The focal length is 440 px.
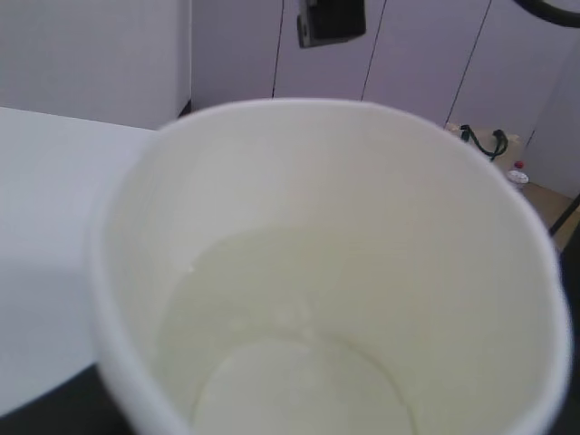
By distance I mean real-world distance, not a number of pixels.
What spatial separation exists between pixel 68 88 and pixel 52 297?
68.4 centimetres

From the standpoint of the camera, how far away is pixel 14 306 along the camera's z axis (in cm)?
25.9

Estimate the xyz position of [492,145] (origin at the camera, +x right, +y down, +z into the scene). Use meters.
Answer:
(0.909, -0.257, 2.017)

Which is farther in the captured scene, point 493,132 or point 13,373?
point 493,132

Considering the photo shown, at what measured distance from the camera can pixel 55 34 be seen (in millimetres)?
763

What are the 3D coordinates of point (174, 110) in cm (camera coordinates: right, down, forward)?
(-39.7, -31.8, 153.6)

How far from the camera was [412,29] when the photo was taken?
1.71 meters

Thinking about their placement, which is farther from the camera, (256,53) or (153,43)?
(256,53)

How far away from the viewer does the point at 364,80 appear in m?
1.78

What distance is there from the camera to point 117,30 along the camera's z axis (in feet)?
3.22

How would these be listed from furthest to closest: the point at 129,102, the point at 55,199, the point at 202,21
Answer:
the point at 202,21
the point at 129,102
the point at 55,199

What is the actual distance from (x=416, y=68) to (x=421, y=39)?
112mm

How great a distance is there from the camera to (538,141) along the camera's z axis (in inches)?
78.53

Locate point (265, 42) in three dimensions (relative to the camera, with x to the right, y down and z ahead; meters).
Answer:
(-0.088, -0.588, 1.637)

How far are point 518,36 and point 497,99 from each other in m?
0.26

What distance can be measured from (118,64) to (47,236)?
32.38 inches

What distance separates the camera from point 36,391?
0.721 feet

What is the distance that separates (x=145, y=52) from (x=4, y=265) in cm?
100.2

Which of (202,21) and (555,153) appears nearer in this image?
(202,21)

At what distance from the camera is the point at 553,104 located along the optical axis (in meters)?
1.91

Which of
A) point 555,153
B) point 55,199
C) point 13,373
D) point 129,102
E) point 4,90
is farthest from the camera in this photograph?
point 555,153

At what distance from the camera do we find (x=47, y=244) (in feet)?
0.99

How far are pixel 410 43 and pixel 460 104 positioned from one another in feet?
1.20
